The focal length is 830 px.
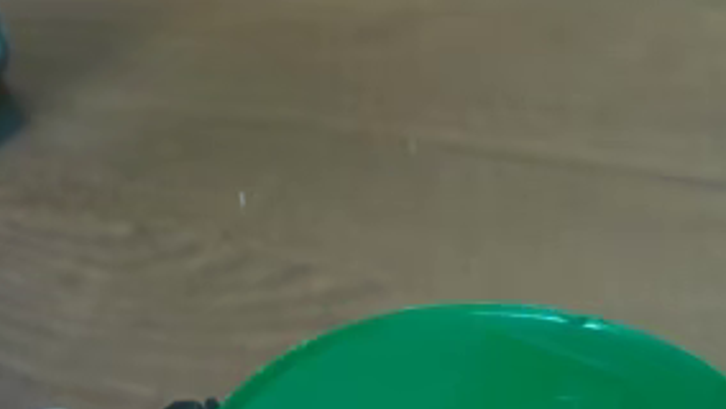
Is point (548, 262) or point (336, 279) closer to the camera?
point (548, 262)

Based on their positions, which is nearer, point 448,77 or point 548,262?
point 548,262

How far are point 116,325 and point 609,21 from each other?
28.3cm

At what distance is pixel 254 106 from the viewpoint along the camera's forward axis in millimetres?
468

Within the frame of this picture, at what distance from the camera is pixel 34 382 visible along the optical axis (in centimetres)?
34.4

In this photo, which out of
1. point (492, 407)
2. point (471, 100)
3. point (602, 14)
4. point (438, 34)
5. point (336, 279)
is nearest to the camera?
point (492, 407)

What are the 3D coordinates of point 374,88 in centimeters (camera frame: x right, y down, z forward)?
(0.8, -6.3, 44.7)

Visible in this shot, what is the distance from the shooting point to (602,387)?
0.271 ft

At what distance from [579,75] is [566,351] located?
335 millimetres

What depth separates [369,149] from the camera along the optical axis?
402 millimetres

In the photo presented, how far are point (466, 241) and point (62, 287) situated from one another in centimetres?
17.7

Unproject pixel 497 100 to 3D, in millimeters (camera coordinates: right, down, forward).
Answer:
(67, -51, 402)

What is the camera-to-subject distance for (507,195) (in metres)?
0.346

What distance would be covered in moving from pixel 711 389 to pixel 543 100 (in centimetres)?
32.2

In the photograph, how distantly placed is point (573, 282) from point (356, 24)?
27.1 centimetres

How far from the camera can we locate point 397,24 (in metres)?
0.499

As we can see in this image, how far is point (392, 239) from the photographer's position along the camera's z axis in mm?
346

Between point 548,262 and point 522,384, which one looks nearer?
point 522,384

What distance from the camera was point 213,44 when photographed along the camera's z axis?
1.787 ft

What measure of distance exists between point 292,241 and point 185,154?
110 millimetres

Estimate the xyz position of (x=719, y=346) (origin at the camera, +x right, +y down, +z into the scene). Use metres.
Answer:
(0.115, 0.046, 0.255)

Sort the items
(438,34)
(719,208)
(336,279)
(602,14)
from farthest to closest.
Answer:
(438,34), (602,14), (336,279), (719,208)

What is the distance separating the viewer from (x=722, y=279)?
0.901 ft
